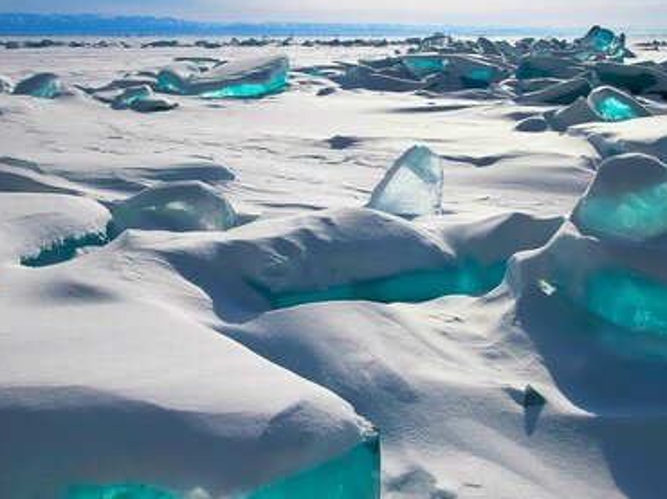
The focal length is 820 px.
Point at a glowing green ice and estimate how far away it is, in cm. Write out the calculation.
Position in the image: (404, 287)
Endpoints: (271, 301), (503, 276)
Apparent span = sqrt((503 - 271)**2 + (301 - 276)**2) = 233 px
Real span ~ 98.6 cm
Distance from the camera = focal length * real span / apparent span = 820 * 98.6 / 233 = 347.0 cm
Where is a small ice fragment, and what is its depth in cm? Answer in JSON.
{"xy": [633, 200], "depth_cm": 323.8}
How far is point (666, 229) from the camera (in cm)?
319.2
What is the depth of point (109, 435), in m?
2.211
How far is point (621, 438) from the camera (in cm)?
260.9
